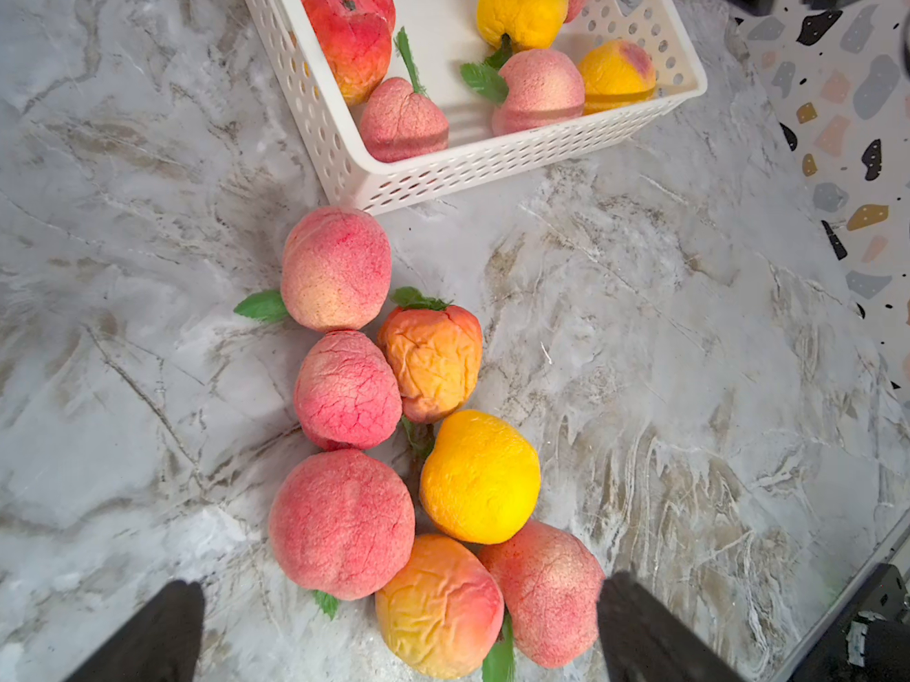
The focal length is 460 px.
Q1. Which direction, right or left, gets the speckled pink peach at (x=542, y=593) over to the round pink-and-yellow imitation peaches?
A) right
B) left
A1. B)

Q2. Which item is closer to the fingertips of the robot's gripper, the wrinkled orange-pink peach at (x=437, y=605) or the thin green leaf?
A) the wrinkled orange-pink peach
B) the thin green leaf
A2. A)

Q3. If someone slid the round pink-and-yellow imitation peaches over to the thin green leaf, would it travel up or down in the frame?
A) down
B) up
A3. A)

